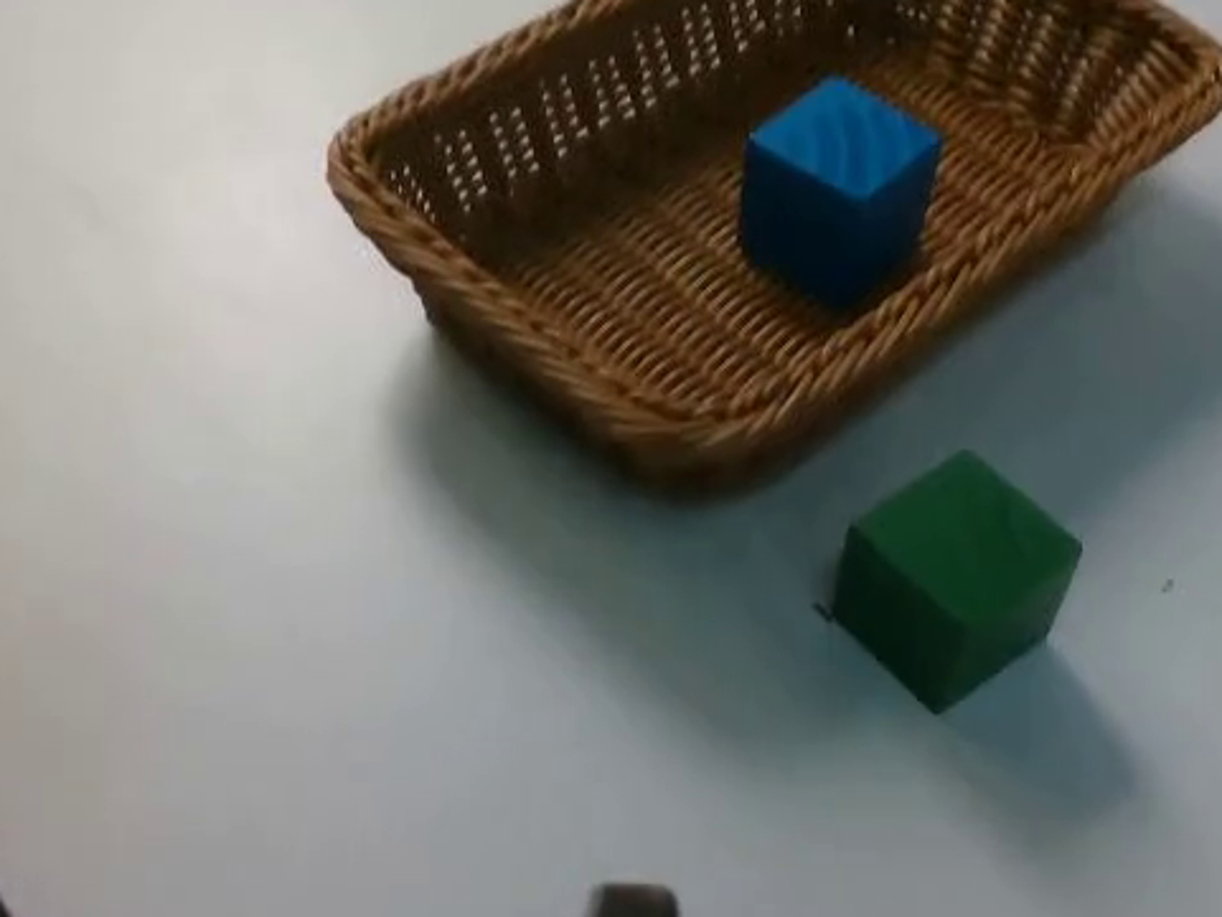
<question>How broad is the blue cube near (837, 191) in centimetres?</question>
<answer>7.4 centimeters</answer>
<question>What distance separates the green cube near (956, 577) from the camera in centimetres?</question>
<answer>44.3 centimeters</answer>
